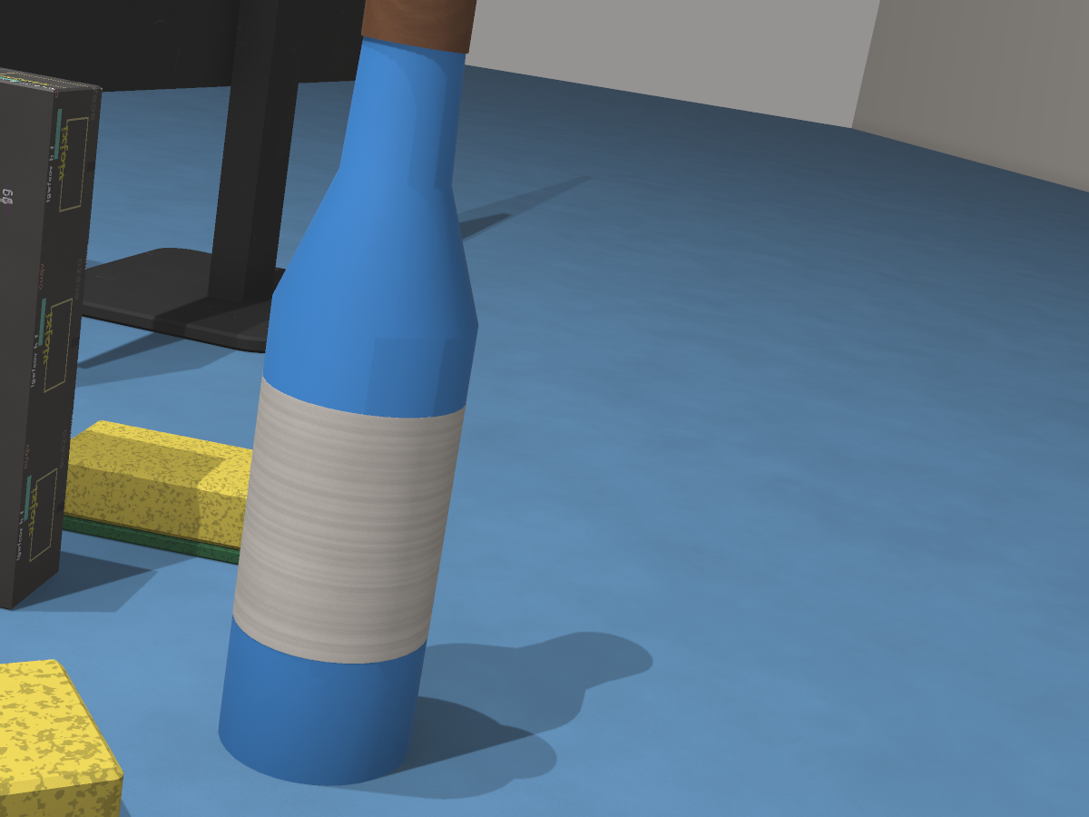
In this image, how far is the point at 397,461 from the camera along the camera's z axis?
408 millimetres

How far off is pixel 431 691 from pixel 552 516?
20.4 centimetres

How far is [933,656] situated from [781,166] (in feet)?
8.358

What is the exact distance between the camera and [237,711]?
436mm

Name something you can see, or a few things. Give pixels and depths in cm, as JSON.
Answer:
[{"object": "monitor", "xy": [253, 142], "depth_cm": 94.2}]

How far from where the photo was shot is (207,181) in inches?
59.73

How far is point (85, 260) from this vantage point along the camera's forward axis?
0.510 m

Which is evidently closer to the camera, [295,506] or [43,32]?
[295,506]

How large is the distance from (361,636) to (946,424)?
695 mm

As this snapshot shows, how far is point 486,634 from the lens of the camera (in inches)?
21.85

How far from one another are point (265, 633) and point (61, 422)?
5.61 inches

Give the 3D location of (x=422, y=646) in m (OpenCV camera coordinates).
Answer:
(-0.037, 0.072, 0.443)

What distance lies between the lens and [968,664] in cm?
60.9

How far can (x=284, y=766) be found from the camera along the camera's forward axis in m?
0.430

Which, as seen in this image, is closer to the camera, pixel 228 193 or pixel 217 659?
pixel 217 659

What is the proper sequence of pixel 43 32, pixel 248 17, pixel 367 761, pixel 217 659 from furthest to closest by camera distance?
pixel 248 17, pixel 43 32, pixel 217 659, pixel 367 761

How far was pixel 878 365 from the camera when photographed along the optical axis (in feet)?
3.898

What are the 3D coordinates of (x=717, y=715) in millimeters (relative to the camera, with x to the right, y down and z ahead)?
(62, 110, 522)
